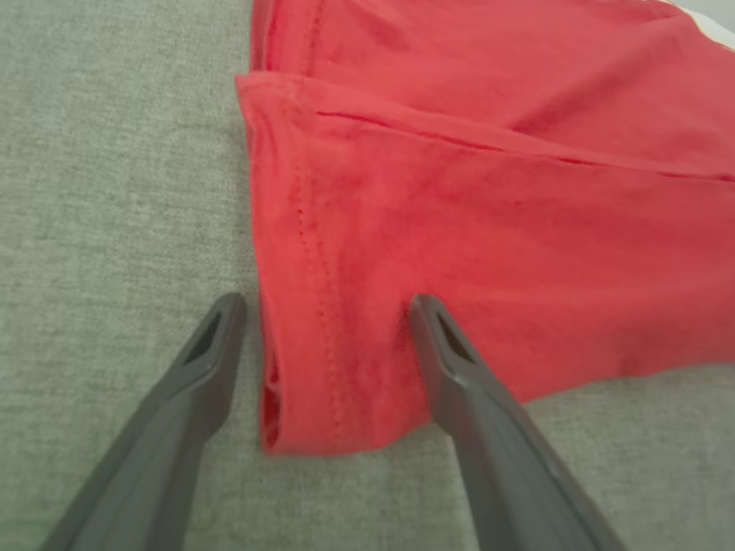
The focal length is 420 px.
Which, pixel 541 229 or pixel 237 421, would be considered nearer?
pixel 237 421

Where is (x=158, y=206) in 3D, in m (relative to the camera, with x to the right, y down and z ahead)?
(-0.052, -0.017, 0.099)

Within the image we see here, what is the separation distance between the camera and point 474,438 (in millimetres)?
76

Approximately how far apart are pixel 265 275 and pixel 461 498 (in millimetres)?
67

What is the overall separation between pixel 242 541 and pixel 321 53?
145mm

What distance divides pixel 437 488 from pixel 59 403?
0.269ft

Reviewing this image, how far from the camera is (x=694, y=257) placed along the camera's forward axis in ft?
0.503

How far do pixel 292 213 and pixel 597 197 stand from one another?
0.103m

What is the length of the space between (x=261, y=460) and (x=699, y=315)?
0.447 feet

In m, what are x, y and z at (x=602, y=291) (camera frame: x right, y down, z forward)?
(0.070, 0.005, 0.132)

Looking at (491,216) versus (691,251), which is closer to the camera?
(491,216)

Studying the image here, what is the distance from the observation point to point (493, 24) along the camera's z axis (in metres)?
0.197

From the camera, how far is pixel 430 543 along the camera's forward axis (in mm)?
88

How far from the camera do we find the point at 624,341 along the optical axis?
12.7 cm

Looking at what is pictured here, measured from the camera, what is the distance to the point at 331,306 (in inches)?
3.84

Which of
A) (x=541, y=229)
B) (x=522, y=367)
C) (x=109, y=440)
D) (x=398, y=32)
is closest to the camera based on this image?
(x=109, y=440)

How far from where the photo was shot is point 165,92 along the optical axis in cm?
11.6

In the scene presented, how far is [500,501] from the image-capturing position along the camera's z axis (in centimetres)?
6.6

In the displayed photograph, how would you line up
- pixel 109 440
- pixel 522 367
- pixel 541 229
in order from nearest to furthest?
pixel 109 440, pixel 522 367, pixel 541 229

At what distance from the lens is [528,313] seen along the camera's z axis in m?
0.119

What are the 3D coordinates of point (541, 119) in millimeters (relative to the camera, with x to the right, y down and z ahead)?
(65, -59, 168)

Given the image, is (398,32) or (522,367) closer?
(522,367)

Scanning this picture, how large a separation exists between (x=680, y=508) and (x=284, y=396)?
0.108 m
